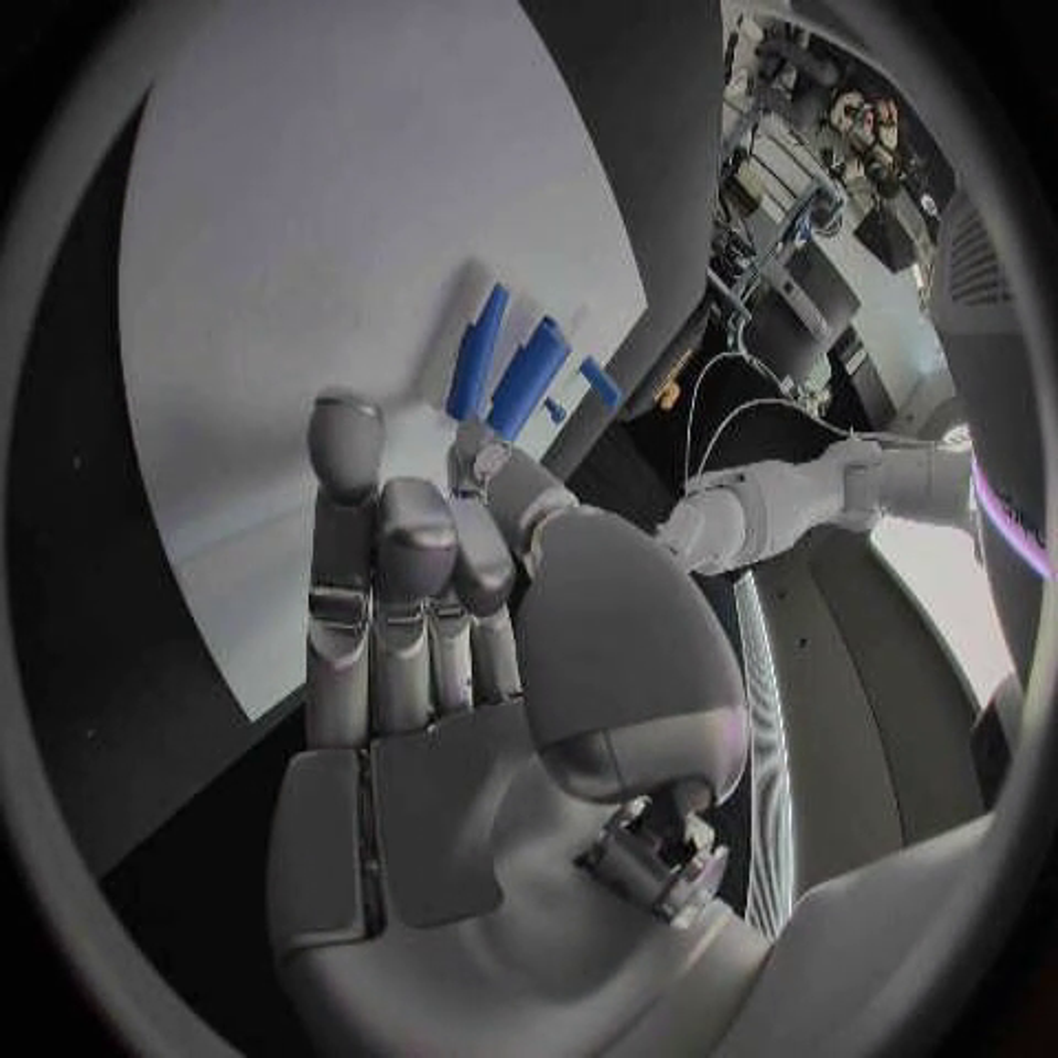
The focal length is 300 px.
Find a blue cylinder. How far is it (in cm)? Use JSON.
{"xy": [538, 362], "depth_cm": 14.5}
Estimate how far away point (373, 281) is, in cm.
7.8
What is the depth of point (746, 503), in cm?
32.4
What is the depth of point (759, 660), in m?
1.85
